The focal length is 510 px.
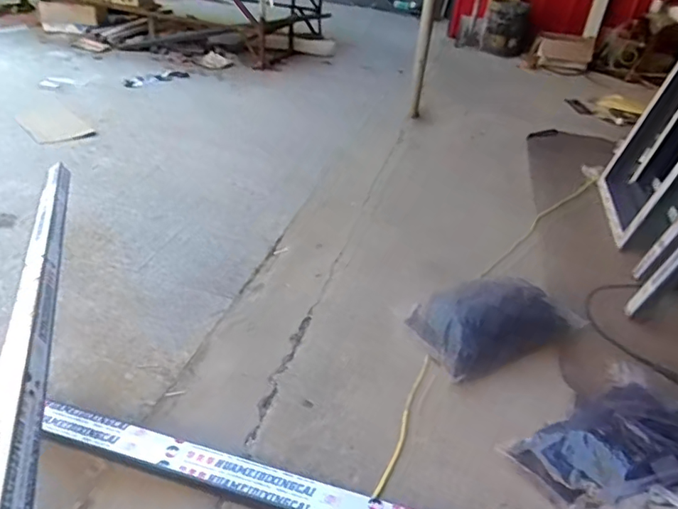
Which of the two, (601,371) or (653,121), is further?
(653,121)

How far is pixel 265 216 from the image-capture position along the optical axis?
1714mm

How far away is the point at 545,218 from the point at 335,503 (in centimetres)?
118.7

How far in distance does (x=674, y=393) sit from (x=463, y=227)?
0.739m

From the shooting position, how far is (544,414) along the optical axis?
1.058 m

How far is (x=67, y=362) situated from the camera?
112.3cm

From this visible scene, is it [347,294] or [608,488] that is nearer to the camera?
[608,488]

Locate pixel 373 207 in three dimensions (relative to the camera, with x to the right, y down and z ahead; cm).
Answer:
(11.5, -15.6, 171.0)

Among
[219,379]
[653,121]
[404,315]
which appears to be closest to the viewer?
[219,379]

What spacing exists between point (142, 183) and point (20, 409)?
1390mm

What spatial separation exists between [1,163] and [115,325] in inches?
41.67

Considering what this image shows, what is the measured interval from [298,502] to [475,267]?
1.068 meters

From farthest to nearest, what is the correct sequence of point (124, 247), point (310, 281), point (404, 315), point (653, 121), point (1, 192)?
point (653, 121) > point (1, 192) > point (124, 247) > point (310, 281) > point (404, 315)

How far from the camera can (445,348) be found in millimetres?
1090

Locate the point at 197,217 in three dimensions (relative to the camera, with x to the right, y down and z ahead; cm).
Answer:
(-47.6, -12.3, 171.4)

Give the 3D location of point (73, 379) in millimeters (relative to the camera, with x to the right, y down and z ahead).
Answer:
(-564, 265, 1084)

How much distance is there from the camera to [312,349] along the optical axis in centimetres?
113.0

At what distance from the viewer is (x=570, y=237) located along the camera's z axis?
5.270 feet

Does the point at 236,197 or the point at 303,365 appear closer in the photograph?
the point at 303,365

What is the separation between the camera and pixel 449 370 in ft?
3.466

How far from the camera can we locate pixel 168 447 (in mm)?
863

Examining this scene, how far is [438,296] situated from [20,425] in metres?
0.845

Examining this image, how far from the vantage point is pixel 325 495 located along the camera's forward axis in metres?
0.809
